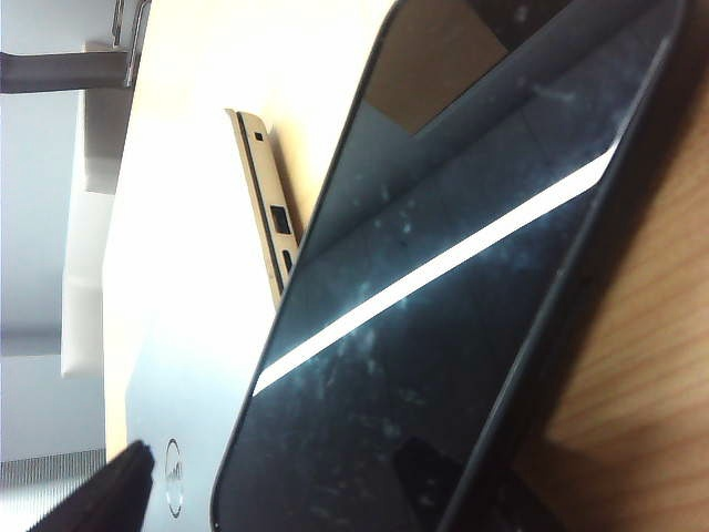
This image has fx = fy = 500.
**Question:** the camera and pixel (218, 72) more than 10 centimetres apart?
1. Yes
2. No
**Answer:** 1. Yes

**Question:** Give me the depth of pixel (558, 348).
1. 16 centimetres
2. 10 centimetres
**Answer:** 2. 10 centimetres

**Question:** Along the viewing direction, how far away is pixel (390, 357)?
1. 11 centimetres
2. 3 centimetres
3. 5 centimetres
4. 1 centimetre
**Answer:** 1. 11 centimetres

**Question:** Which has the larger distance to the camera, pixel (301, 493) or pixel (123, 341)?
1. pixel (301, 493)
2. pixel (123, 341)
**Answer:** 2. pixel (123, 341)

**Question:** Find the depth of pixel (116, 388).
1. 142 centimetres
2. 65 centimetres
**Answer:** 2. 65 centimetres

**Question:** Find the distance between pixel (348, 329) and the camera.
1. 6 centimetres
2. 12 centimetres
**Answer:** 2. 12 centimetres

